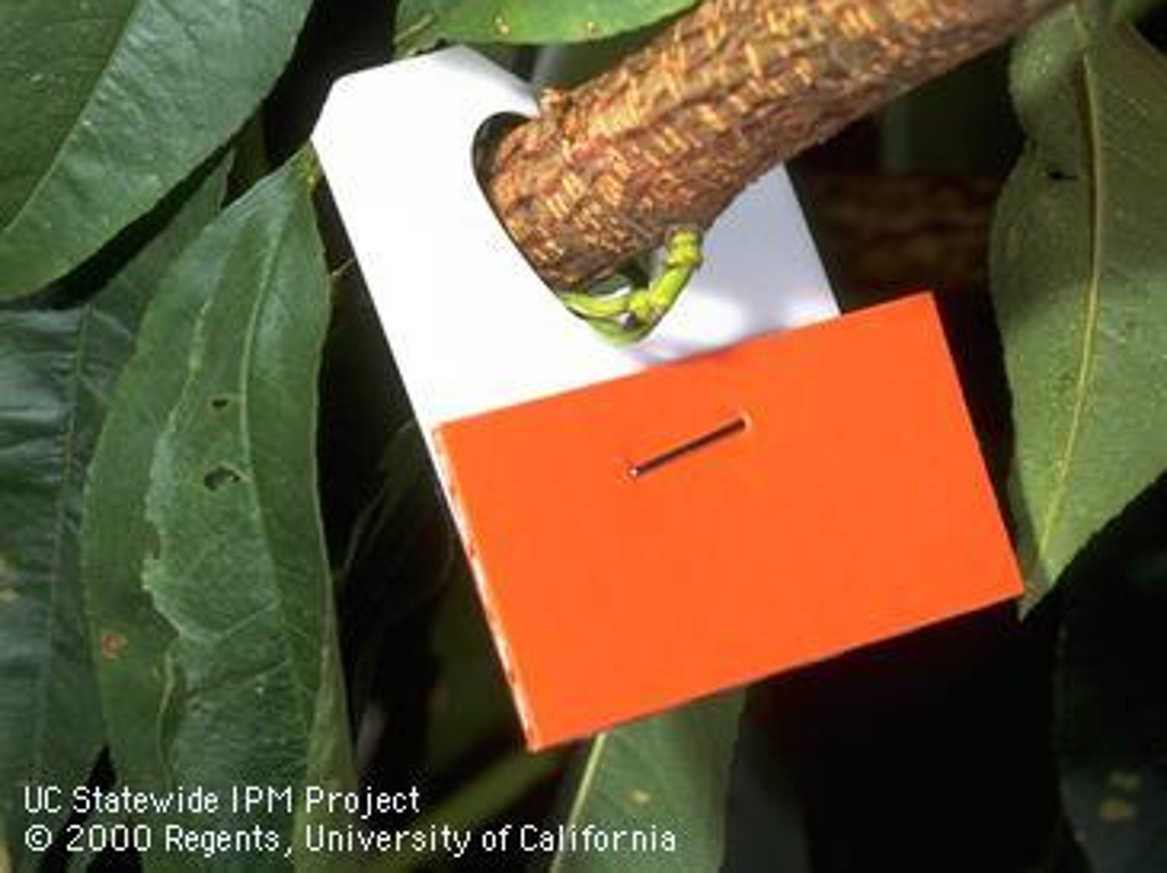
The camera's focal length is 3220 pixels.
Does the orange cardboard dispenser at (660,433) surpass 10 centimetres in width? Answer yes or no.
=> no
How far away from the viewer does the orange cardboard dispenser at (660,433) sit in cm? Tell me briefly.
=> Estimated at 33.0 centimetres.
Can you measure the orange cardboard dispenser at (660,433) to the white card at (487,279) in cm? Tell me briefly.
=> About 2.4 centimetres.
